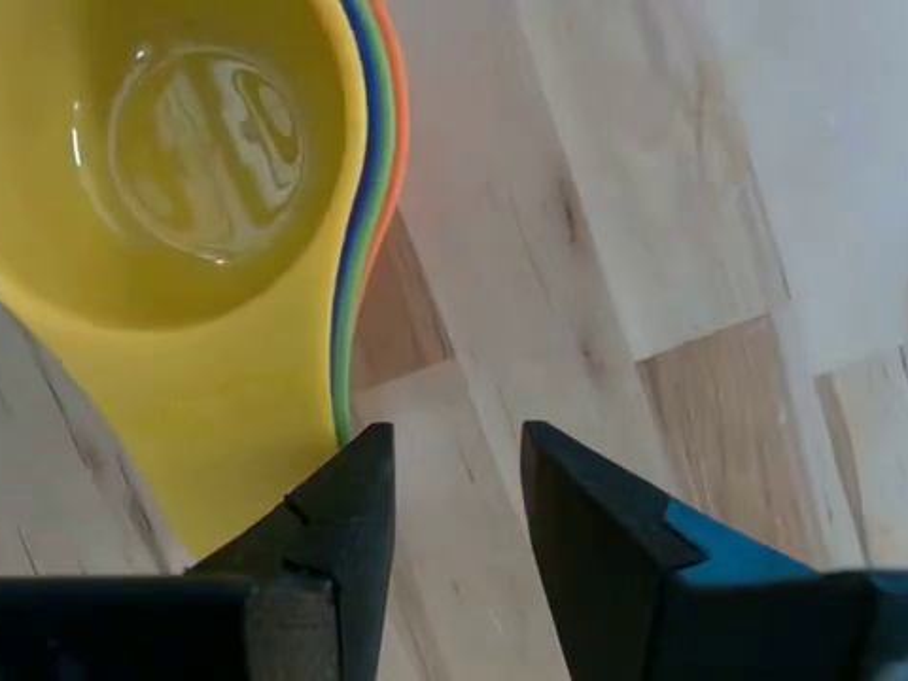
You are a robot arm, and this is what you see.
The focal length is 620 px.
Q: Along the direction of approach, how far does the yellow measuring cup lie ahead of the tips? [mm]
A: About 51 mm.
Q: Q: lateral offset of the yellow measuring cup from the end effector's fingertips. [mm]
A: 76 mm left.
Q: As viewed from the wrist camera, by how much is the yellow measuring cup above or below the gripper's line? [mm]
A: 48 mm up.
